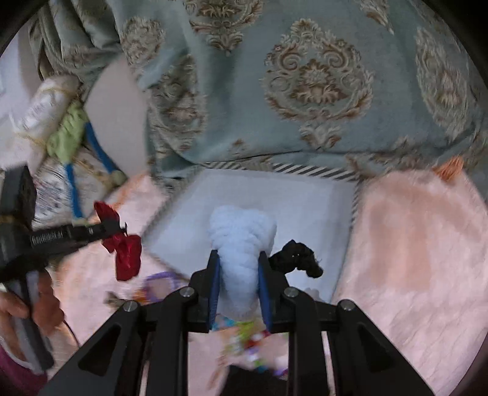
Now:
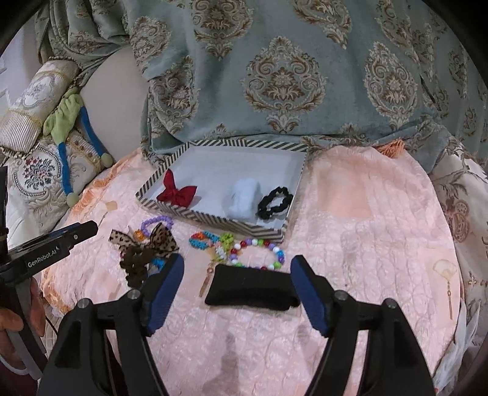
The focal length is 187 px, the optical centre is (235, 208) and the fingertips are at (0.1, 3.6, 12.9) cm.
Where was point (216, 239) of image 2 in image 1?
[230, 323]
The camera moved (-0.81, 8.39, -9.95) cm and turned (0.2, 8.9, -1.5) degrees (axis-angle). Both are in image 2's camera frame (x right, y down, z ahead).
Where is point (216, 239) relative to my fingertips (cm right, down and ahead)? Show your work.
Match in image 1: (230, 323)
Lens distortion: too large to triangulate
Depth by eye ≈ 27.9 cm
Right of the camera = (x - centre x) × depth / focal length = (216 - 235) × 27.9 / 187 = -2.8 cm
Down from the camera = (y - centre y) × depth / focal length = (239 - 208) × 27.9 / 187 = 4.6 cm
From the fingertips = (right, down, depth) - fingertips = (-2.8, 4.6, 27.9) - (0.1, 3.6, 12.9) = (-2.9, 1.0, 15.0) cm
Between the fingers? no
